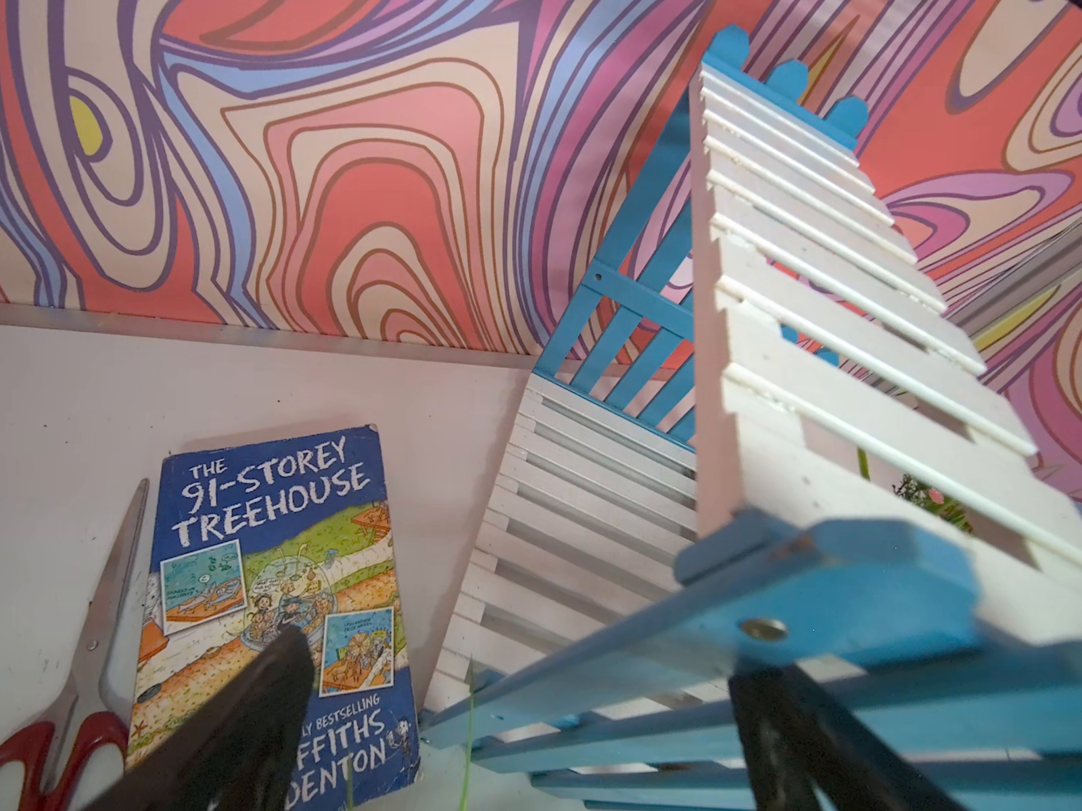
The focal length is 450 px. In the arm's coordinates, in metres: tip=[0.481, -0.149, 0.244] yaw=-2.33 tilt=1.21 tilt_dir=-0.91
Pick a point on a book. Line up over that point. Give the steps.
Book: pixel (272, 528)
Where the gripper would land: (378, 752)
Error right in the image ~ -0.084 m
Error up in the image ~ 0.103 m
Image right, in the arm's axes = (cos(yaw), sin(yaw)) = (cos(-2.33), sin(-2.33)) = (-0.688, -0.725)
Image up, in the arm's axes = (-sin(yaw), cos(yaw)) = (0.725, -0.688)
Move = error right * image right + error up * image up = -0.084 * (-0.688, -0.725) + 0.103 * (0.725, -0.688) = (0.132, -0.010) m
Goal = tip + move = (0.481, -0.149) + (0.132, -0.010) = (0.613, -0.159) m
Length of the move = sqrt(0.132**2 + (-0.010)**2) = 0.132 m
Lined up before moving (within 0.02 m)? 0.132 >= 0.02, so no
